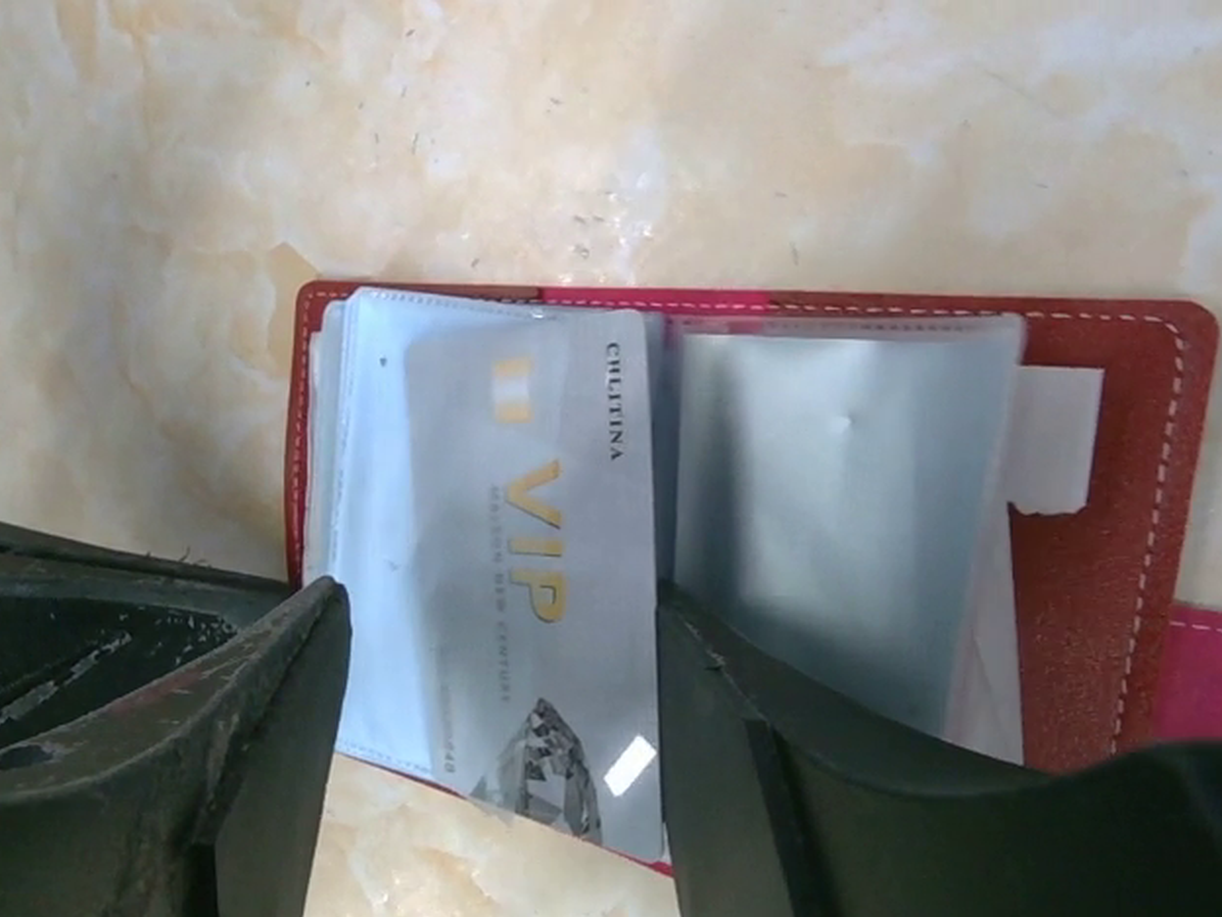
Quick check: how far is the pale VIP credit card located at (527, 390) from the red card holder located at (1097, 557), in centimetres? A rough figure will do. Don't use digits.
nine centimetres
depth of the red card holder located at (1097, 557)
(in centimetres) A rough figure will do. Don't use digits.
twelve centimetres
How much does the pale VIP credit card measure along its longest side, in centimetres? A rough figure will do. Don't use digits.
nine centimetres
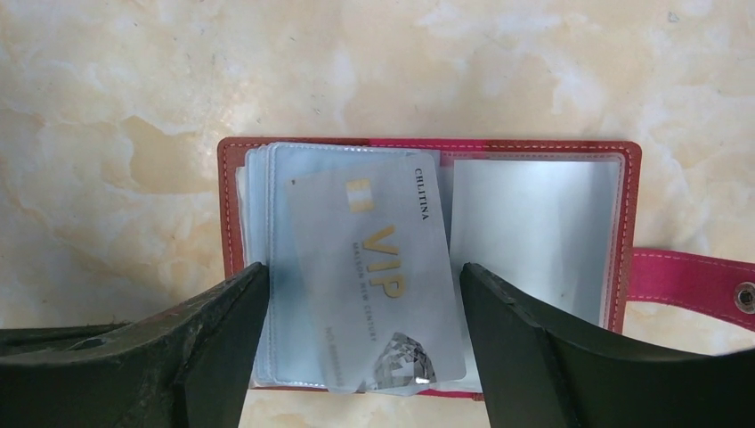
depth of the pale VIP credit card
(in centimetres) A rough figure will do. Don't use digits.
fourteen centimetres
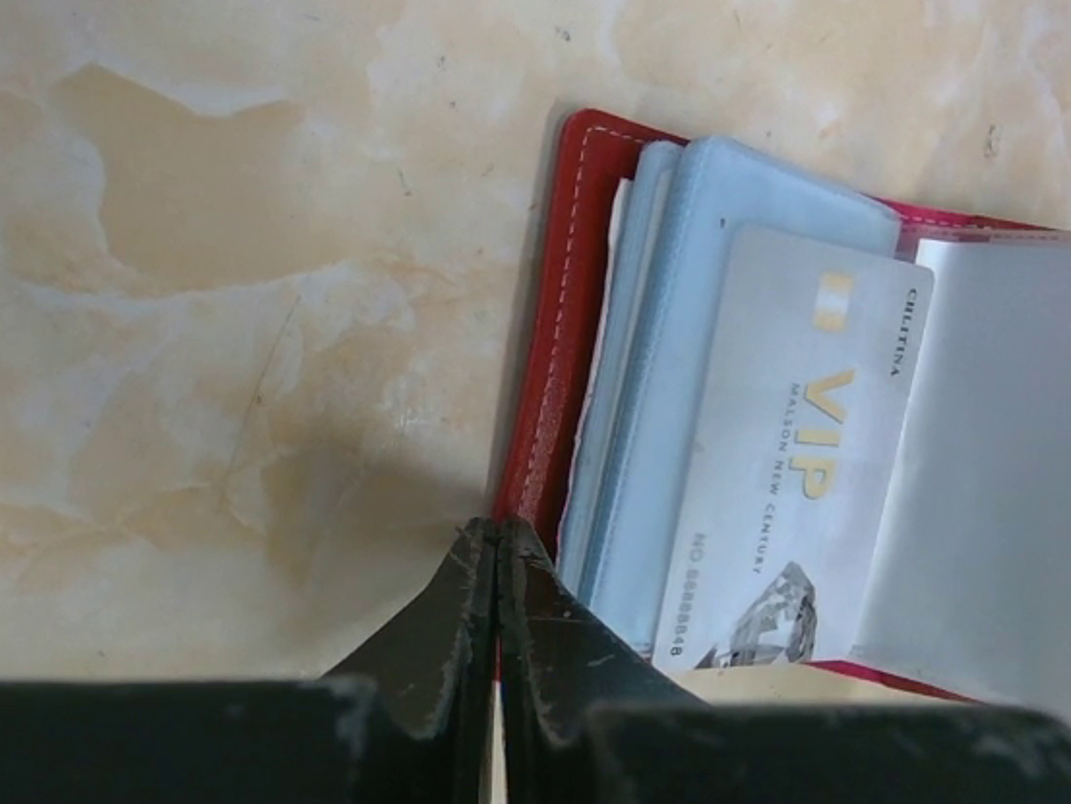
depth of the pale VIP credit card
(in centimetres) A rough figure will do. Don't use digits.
sixteen centimetres
